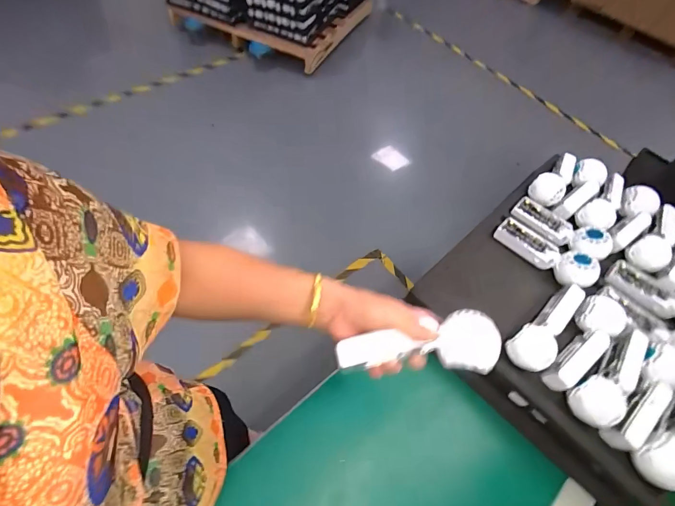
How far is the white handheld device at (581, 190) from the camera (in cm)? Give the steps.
Edge pixels: (597, 159), (565, 220)
Actual size ≈ 13.8 cm
Size in pixels = √((597 - 565)² + (220 - 159)²) = 69 px
Focal length ≈ 350 px
Distance from the camera = focal length · actual size / size in pixels = 350 · 13.8 / 69 = 70.0 cm
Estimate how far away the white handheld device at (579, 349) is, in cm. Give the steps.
Edge pixels: (615, 301), (547, 386)
Actual size ≈ 16.7 cm
Size in pixels = √((615 - 547)² + (386 - 301)²) = 109 px
Distance from the camera = focal length · actual size / size in pixels = 350 · 16.7 / 109 = 53.6 cm
